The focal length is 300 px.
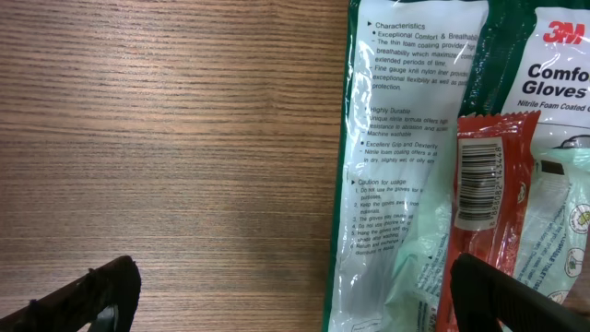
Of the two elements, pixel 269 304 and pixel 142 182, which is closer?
pixel 142 182

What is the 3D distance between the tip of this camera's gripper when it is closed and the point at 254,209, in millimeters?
64

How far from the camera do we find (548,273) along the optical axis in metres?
0.12

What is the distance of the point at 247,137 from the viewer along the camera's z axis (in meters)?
0.14

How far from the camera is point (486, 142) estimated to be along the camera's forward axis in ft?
0.32

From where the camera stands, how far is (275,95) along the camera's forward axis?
140 millimetres

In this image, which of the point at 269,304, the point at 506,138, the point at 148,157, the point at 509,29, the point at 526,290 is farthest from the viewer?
the point at 269,304

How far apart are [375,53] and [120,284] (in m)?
0.12

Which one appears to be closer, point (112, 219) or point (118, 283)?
point (118, 283)

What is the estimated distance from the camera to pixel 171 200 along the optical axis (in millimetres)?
152

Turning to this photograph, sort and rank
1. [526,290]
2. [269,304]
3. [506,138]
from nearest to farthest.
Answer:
[526,290] < [506,138] < [269,304]

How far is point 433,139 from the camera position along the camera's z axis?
0.442 feet

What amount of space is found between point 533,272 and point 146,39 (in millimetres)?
196

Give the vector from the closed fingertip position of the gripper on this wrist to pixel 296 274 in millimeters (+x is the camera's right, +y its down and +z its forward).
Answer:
(1, 26, 70)

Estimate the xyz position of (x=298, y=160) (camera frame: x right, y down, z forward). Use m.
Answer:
(0.001, -0.003, 0.149)

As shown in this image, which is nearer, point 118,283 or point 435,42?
point 118,283

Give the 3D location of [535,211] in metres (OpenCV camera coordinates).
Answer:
(0.097, 0.018, 0.120)

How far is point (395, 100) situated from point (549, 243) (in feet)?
0.28

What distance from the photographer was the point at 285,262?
0.536 ft

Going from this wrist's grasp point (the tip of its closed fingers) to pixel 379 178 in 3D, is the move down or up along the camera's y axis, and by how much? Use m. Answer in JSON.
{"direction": "up", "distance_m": 0.028}

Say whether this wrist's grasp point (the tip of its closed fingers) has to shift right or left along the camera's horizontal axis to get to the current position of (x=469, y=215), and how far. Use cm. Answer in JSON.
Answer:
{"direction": "right", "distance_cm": 6.1}

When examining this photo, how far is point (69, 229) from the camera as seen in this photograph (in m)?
0.15

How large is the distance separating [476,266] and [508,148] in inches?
1.79

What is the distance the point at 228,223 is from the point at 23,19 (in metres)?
0.13

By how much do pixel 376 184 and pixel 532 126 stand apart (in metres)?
0.06

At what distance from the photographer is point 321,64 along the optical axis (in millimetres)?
137

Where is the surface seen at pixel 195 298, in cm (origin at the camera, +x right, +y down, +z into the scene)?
(-5.7, 7.4, 16.7)
